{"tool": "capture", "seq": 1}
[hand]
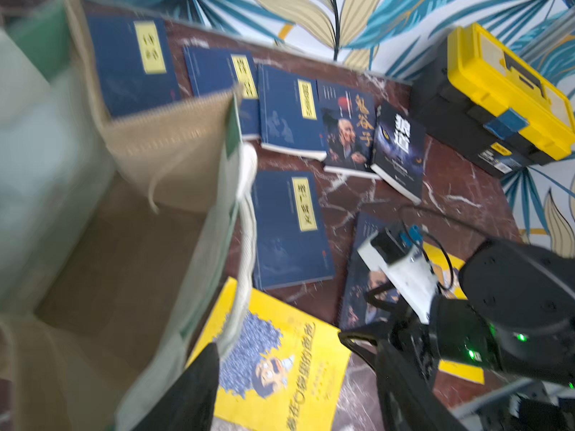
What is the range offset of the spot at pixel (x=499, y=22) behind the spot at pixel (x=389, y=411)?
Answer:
Around 19.6 in, I think.
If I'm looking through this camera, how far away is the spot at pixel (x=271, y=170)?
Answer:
Close to 17.2 in.
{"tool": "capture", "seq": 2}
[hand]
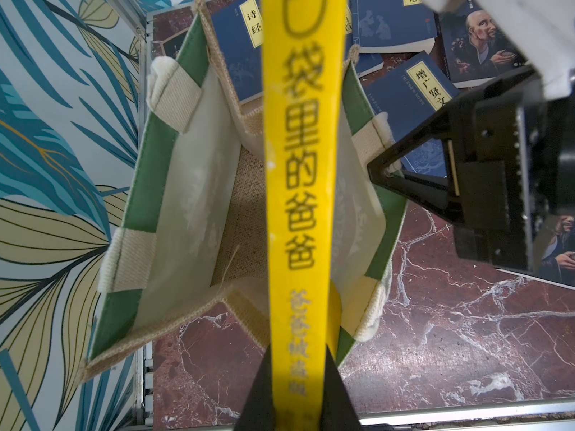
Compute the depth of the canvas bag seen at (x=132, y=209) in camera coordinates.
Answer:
Looks like 6.2 in.
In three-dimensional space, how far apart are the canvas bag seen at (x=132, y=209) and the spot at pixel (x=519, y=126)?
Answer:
7.6 in or so.
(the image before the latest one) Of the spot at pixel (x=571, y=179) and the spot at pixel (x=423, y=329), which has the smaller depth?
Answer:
The spot at pixel (x=423, y=329) is in front.
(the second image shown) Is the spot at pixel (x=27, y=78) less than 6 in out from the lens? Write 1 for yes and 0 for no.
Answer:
0
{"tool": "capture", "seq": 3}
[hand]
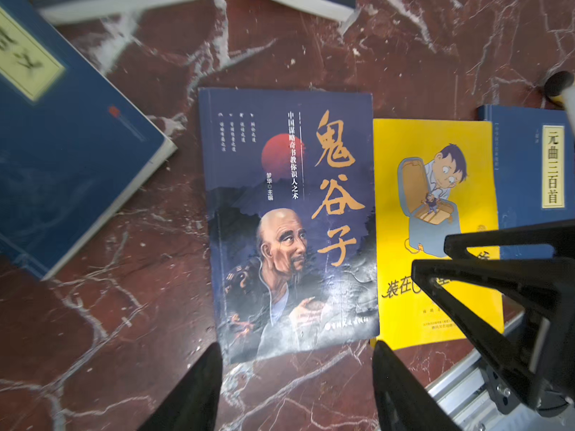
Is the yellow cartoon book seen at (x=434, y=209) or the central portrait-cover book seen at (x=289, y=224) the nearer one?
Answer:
The central portrait-cover book is nearer.
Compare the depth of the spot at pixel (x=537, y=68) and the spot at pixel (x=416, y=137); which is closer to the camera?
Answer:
The spot at pixel (x=416, y=137) is closer to the camera.
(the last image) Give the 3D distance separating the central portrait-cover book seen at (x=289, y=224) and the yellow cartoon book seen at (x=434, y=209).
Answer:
Around 6.1 in.
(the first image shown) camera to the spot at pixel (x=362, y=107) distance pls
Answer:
The camera is 21.6 in from the spot at pixel (x=362, y=107).
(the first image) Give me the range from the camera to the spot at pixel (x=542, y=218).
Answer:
Close to 25.2 in.
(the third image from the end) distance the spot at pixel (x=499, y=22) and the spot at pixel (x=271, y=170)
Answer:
approx 27.2 in
